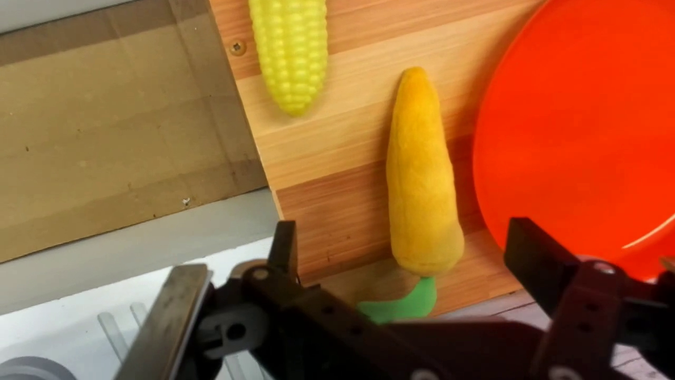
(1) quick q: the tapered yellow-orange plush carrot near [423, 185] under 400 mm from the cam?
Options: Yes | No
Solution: Yes
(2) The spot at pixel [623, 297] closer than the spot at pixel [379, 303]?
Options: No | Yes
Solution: Yes
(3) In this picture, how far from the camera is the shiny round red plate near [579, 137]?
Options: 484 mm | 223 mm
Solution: 223 mm
